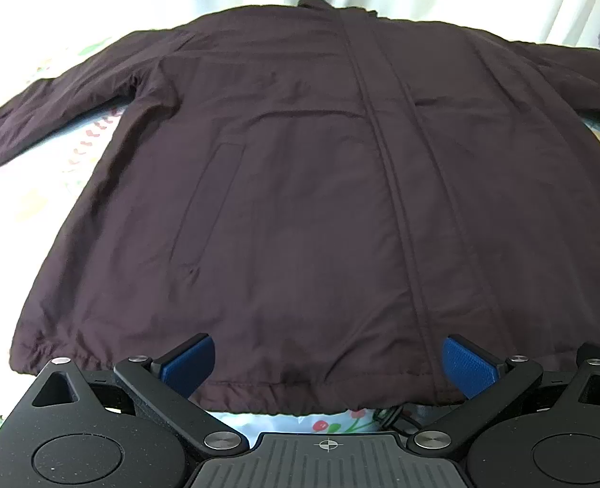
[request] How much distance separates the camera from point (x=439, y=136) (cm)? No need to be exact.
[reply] Roughly 33 centimeters
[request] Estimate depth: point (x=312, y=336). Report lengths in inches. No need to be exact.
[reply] Roughly 9 inches
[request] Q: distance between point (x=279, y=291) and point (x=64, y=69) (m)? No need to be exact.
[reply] Roughly 0.59 meters
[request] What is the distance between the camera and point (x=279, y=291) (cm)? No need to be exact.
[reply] Roughly 24 centimeters
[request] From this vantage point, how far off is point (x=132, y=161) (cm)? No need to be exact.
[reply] Roughly 31 centimeters
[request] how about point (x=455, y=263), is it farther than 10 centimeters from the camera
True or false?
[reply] True
